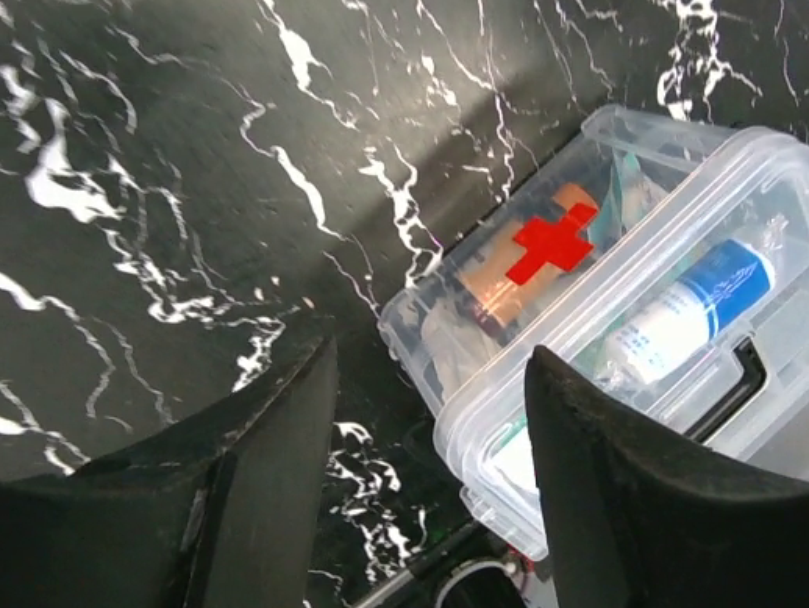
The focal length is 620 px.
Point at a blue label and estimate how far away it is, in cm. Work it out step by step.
Location: (730, 278)
Opposite edges: (701, 301), (759, 256)
Size in pixels = sqrt((759 - 701)^2 + (301 - 256)^2) = 73 px
Real size: about 3.6 cm
Depth = focal length * real size / size in pixels = 620 * 3.6 / 73 = 30.6 cm
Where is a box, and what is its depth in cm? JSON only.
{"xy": [673, 255], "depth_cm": 26.2}
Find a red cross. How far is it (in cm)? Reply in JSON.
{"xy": [556, 244], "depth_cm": 31.9}
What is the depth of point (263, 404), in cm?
10.1
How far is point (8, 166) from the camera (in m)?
0.271
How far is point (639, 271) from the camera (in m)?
0.263
